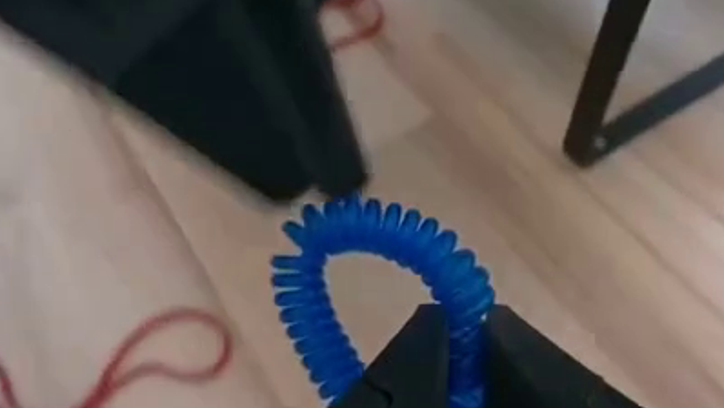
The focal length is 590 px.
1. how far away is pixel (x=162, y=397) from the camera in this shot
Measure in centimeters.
23
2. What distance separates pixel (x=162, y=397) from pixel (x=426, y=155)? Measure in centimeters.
16
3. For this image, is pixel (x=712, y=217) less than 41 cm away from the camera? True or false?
true
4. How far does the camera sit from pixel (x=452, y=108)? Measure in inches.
12
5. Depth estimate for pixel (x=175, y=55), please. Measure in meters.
0.10
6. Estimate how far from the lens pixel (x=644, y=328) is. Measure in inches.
9
